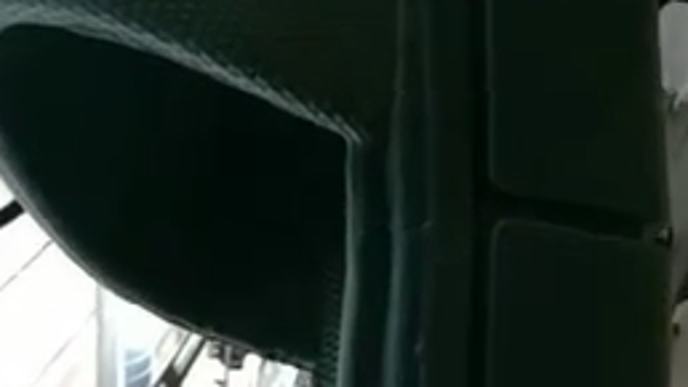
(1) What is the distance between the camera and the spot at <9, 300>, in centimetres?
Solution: Around 385.9 centimetres.
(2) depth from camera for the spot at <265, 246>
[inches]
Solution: About 6.1 inches from the camera.
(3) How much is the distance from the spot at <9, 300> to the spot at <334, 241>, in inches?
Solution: Close to 158.0 inches.
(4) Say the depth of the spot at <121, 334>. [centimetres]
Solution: Approximately 440.2 centimetres.
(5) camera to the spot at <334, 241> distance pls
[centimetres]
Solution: 15.6 centimetres.
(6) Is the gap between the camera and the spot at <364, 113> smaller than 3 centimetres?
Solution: No
